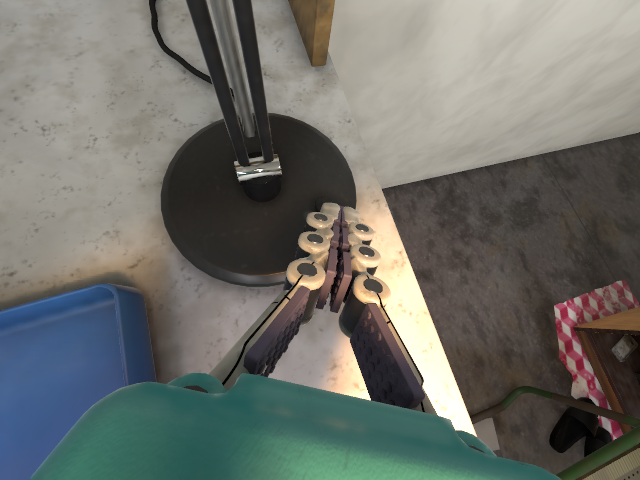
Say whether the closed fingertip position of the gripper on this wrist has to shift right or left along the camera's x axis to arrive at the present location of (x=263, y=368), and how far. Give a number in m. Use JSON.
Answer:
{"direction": "left", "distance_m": 0.025}

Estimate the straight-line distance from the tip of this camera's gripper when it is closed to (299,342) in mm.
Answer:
102

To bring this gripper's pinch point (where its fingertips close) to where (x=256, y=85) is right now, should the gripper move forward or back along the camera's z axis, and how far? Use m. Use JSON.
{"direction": "back", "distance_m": 0.021}

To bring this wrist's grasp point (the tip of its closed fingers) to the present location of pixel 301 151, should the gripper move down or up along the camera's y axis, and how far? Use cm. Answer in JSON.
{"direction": "up", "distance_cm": 7.7}

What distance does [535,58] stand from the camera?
0.64 m

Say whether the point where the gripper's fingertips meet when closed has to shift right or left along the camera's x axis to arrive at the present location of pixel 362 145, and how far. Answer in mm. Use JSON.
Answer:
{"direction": "right", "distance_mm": 35}

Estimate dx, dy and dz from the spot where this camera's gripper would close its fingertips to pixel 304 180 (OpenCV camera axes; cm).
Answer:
(-2.4, -4.8, 6.5)

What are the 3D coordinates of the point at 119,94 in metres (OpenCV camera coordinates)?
(-0.199, -0.144, 0.241)

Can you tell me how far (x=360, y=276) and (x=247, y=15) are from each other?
11.9 cm

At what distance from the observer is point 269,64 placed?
0.898 ft

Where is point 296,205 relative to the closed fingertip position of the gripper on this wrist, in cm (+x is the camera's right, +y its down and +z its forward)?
(-3.0, -2.4, 5.7)

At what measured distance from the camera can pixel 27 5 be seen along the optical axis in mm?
258

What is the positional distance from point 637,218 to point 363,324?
2124 millimetres

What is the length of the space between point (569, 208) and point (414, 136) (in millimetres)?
1123

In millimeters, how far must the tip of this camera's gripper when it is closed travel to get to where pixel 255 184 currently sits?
74

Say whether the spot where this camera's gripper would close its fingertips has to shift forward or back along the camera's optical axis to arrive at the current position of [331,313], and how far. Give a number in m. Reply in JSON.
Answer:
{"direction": "forward", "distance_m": 0.055}

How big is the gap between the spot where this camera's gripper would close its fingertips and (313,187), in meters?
0.08

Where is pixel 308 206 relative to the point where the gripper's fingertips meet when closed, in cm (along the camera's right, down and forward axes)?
(-2.0, -2.4, 5.9)

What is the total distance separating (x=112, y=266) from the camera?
0.20 m

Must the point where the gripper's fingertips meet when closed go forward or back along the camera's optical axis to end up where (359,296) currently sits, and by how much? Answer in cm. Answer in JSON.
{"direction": "back", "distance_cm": 6.0}
